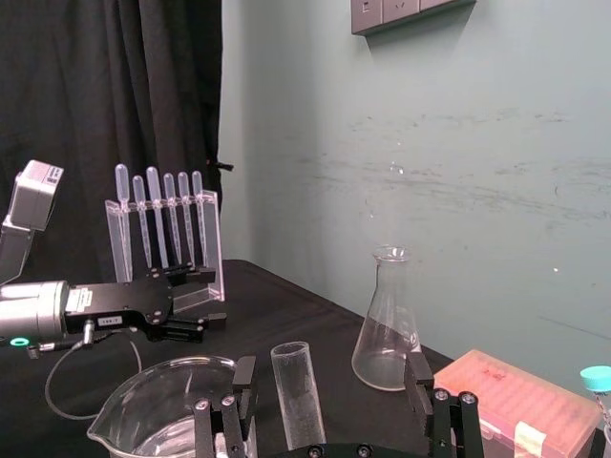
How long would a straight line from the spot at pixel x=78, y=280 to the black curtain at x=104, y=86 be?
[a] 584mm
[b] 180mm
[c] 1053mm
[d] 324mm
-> a
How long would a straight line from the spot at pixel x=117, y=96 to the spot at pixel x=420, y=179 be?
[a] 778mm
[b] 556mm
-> a
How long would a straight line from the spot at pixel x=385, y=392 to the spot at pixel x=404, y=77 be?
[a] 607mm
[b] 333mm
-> a
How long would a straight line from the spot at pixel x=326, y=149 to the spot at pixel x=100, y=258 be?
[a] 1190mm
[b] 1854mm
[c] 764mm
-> c
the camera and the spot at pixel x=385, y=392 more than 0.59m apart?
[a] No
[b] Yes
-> a
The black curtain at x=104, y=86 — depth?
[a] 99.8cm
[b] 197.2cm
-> a
